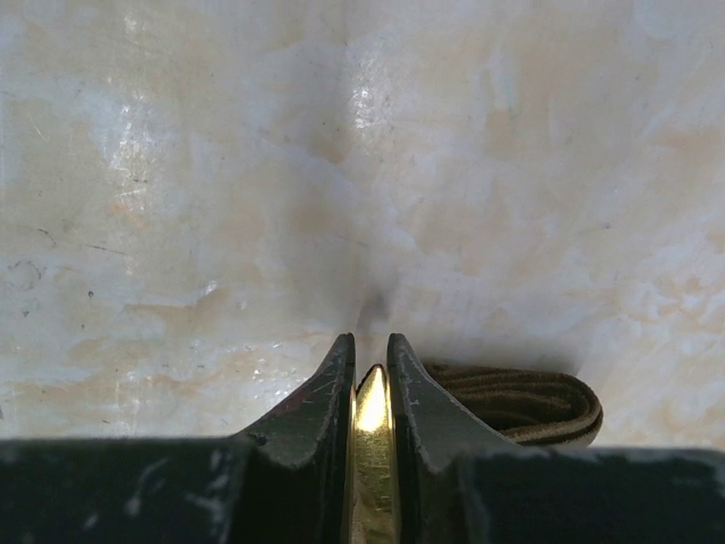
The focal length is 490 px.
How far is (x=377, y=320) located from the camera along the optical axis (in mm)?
159

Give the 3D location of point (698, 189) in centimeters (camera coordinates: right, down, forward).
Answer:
(11.0, -2.7, 15.4)

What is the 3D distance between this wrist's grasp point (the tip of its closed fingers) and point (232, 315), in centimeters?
4.4

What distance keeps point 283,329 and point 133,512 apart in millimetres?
124

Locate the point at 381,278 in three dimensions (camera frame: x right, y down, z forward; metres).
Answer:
(0.006, 0.002, 0.152)

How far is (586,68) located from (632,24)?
0.015 meters

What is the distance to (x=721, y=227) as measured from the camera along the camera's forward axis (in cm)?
16.3

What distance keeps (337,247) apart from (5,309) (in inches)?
3.63

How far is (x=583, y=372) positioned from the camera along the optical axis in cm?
18.8

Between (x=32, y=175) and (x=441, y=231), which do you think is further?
(x=441, y=231)

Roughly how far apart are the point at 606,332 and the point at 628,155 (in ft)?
0.226

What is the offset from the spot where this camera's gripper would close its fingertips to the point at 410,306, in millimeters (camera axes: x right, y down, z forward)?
(12, -10, 10)

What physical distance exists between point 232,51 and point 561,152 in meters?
0.093

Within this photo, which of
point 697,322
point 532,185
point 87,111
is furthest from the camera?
point 697,322

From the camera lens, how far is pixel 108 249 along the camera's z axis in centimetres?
13.4

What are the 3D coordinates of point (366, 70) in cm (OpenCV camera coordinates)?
(0.1, -5.0, 12.1)

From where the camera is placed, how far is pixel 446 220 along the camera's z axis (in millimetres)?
145

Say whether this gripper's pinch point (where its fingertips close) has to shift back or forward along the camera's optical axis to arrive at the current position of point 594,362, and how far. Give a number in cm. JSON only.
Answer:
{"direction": "forward", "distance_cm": 3.7}

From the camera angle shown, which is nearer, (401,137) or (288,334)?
(401,137)

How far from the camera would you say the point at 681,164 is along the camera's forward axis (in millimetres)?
148

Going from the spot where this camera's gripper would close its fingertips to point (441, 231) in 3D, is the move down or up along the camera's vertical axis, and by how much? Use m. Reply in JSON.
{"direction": "up", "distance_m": 0.034}

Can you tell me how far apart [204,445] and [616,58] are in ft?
0.467

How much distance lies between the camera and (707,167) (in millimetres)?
150

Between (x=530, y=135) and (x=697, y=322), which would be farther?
(x=697, y=322)

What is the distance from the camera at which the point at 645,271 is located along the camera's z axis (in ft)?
0.549

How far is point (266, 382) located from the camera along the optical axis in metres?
0.165

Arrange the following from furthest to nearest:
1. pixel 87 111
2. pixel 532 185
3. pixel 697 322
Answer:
pixel 697 322
pixel 532 185
pixel 87 111
